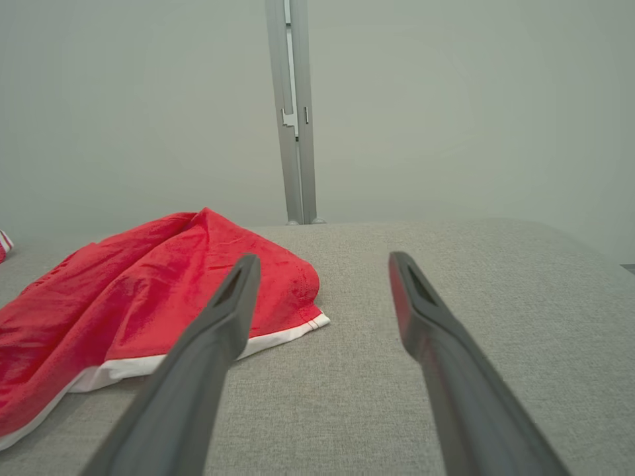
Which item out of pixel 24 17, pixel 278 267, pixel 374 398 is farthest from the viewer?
pixel 24 17

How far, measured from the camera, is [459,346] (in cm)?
7.2

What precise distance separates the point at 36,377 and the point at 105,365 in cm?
4.0

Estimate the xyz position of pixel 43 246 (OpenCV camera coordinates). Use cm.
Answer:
(-40.3, 1.3, 46.5)

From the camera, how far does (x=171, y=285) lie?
27.4 cm

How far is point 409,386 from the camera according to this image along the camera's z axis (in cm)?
23.6

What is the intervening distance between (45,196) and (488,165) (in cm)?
107.2

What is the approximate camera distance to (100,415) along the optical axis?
0.724 feet

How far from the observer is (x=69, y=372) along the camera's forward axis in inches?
8.71

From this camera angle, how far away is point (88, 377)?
9.28 inches

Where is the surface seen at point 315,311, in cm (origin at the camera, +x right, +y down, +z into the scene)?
(-0.2, 6.6, 29.5)

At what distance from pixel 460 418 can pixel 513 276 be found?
34.5 centimetres

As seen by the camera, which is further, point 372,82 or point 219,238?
point 372,82

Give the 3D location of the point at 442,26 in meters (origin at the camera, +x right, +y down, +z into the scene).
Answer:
(0.245, -0.416, 0.631)

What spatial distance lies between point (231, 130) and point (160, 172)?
0.661 feet

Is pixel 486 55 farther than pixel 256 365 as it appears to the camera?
Yes

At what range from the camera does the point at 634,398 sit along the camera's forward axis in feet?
0.727

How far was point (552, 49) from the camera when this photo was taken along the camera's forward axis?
0.645 m

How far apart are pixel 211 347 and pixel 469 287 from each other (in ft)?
1.038

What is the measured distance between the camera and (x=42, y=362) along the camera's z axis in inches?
8.47

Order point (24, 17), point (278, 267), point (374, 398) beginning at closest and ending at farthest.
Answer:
point (374, 398) < point (278, 267) < point (24, 17)

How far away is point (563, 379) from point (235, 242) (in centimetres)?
28.6

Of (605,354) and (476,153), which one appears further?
(476,153)
